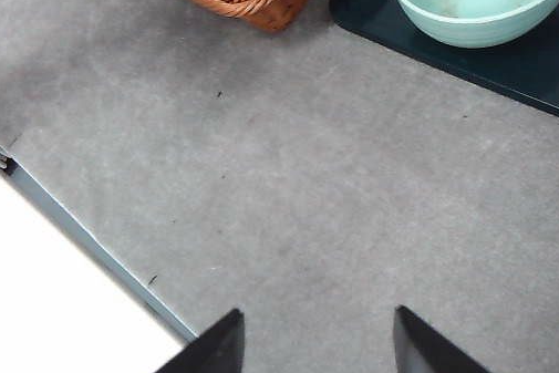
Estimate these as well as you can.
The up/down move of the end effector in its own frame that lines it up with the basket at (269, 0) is 8 cm up.
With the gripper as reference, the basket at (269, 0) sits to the left.
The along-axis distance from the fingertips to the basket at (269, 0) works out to 27 cm.
